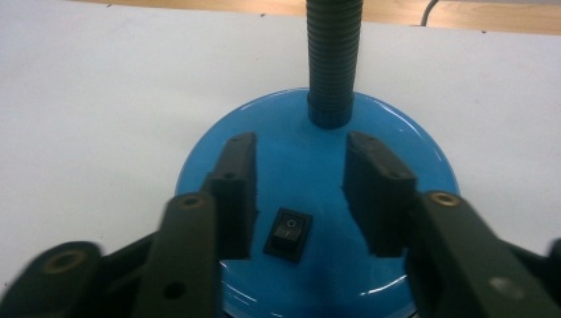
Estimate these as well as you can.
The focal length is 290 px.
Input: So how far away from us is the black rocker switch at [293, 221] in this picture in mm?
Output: around 118 millimetres
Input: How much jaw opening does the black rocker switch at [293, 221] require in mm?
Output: around 14 millimetres
